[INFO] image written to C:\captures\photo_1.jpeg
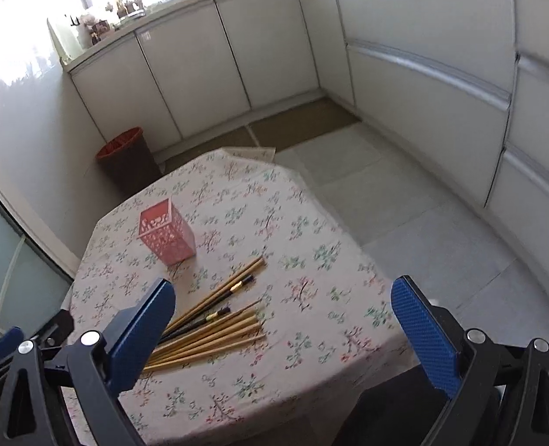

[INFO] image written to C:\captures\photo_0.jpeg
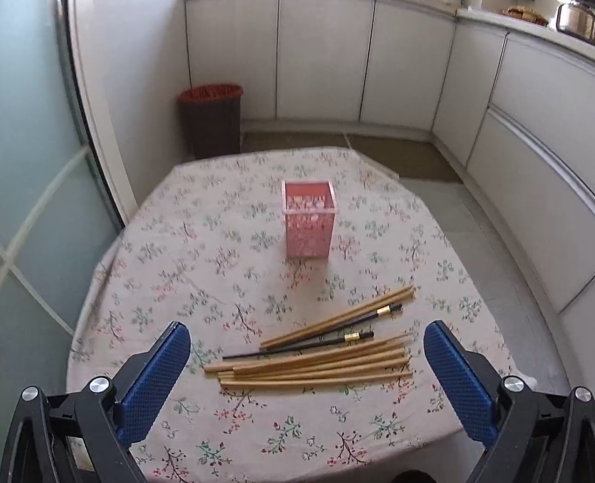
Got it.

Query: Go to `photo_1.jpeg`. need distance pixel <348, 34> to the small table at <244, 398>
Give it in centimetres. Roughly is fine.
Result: 112
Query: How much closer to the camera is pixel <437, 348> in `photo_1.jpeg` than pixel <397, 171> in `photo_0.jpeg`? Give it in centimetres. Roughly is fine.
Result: 109
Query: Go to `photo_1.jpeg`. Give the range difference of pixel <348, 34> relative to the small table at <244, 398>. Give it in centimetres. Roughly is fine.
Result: 51
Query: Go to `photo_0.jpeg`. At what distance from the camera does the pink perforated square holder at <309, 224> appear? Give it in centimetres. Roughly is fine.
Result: 40
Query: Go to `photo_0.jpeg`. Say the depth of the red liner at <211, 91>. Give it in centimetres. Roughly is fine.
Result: 110
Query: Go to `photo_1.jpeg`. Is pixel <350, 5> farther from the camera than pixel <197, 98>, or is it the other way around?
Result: pixel <197, 98>
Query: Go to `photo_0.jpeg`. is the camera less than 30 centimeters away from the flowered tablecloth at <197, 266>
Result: no
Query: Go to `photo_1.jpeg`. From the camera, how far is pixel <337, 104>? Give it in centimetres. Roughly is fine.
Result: 133
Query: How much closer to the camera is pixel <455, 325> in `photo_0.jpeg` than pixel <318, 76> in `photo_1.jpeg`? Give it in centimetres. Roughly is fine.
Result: 94
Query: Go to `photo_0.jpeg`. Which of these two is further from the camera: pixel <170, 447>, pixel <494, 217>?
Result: pixel <494, 217>
